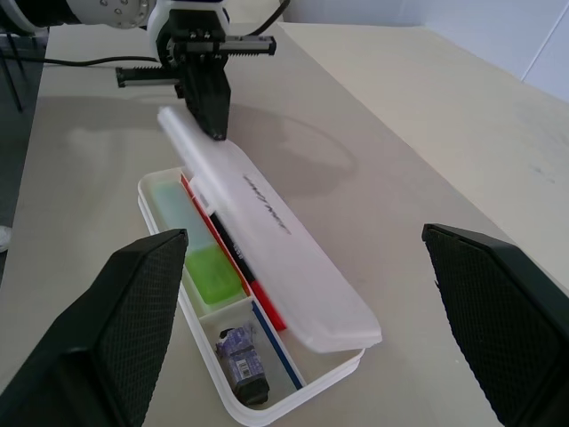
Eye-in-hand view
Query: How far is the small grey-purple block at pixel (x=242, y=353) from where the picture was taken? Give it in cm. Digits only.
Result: 19.2
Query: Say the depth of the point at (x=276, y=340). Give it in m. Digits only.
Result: 0.208
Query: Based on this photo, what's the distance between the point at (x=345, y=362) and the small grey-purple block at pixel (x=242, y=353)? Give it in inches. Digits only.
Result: 2.4
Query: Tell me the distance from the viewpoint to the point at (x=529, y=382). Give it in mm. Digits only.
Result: 61
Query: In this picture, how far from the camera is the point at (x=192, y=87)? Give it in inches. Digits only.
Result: 10.1
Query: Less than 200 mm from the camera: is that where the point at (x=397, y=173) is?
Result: nope
